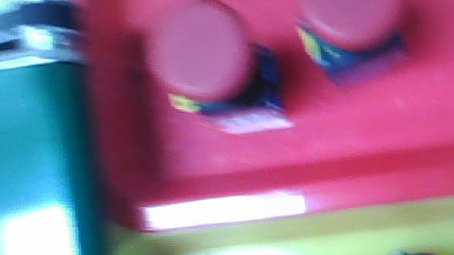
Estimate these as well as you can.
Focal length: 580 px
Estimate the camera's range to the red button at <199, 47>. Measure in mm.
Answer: 214 mm
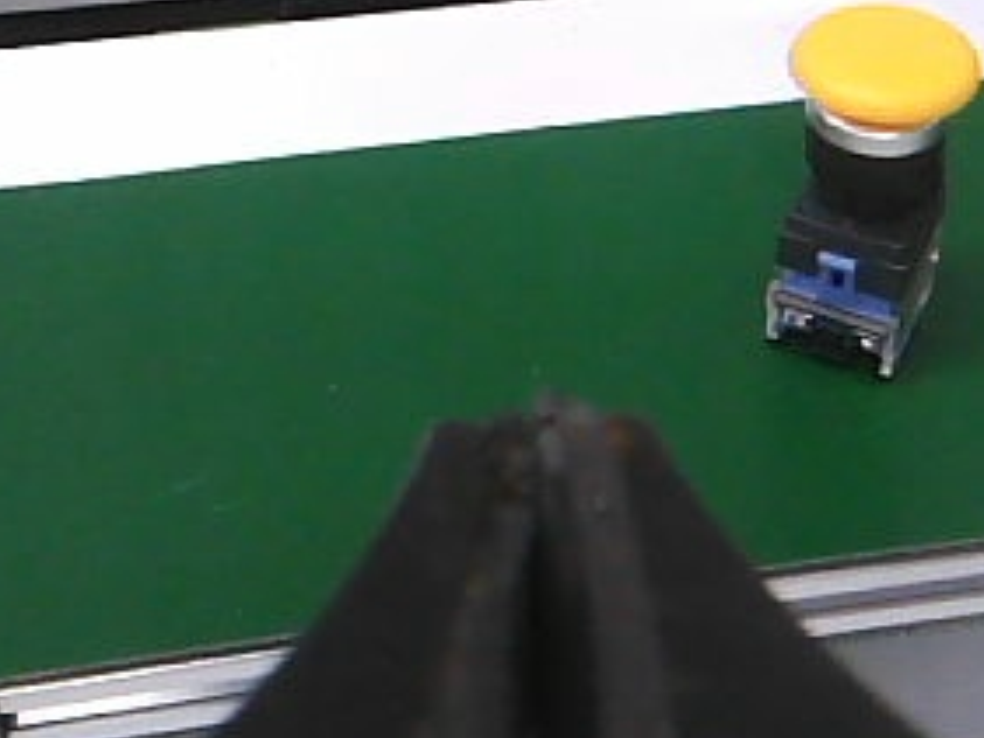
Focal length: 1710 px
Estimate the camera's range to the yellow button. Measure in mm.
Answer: 343 mm
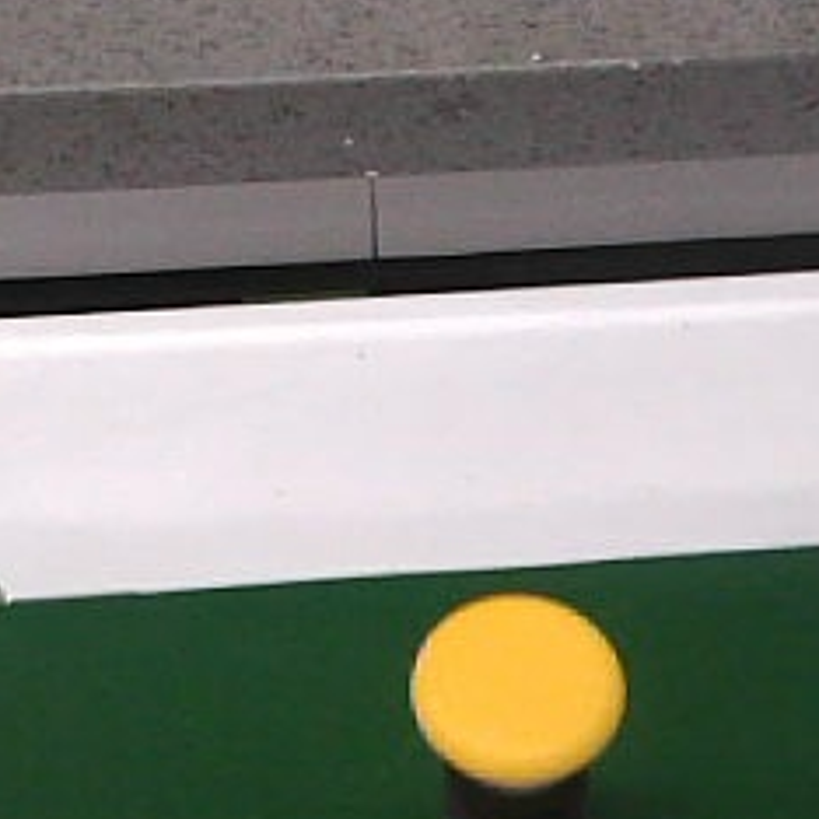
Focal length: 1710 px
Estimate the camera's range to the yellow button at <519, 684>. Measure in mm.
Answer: 319 mm
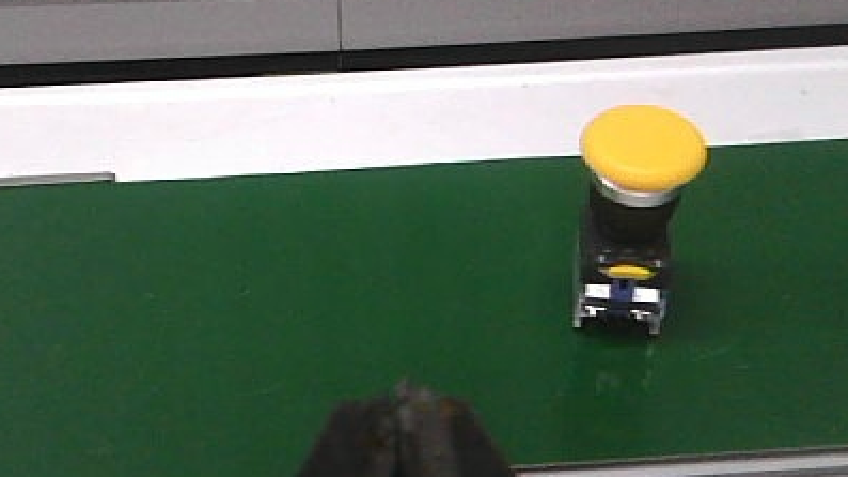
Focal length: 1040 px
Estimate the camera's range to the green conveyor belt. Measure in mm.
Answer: 368 mm
